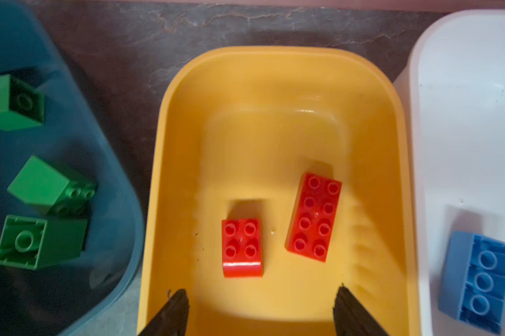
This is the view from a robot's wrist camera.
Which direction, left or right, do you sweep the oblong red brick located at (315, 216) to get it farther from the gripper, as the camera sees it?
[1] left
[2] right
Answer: [2] right
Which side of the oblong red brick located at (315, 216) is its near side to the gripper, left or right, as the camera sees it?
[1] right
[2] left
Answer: [2] left
